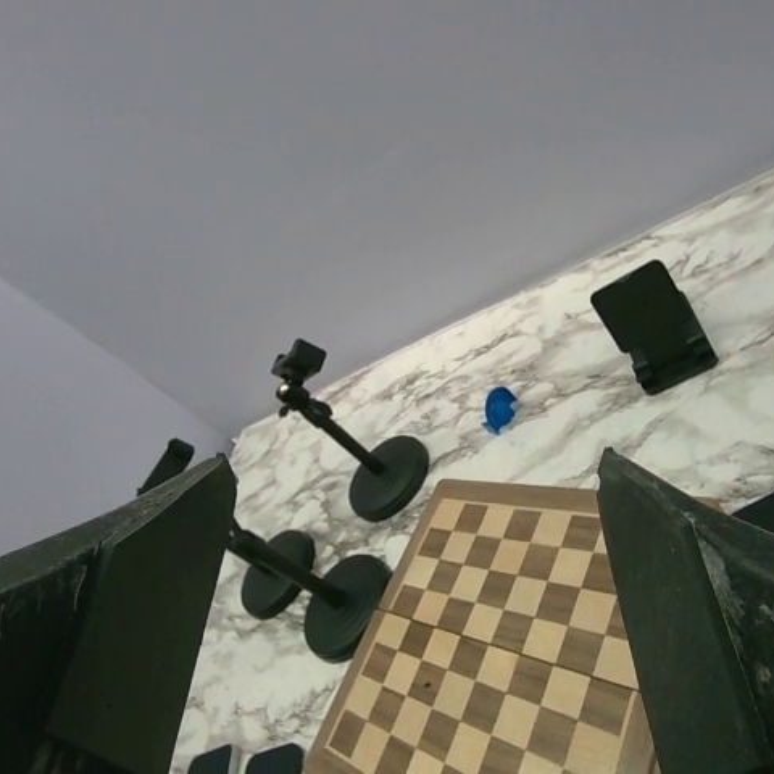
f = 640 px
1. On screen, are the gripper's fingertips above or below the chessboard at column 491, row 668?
above
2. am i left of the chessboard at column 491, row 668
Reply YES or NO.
YES
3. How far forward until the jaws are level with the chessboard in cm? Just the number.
7
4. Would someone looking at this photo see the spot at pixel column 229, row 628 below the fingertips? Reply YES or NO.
YES
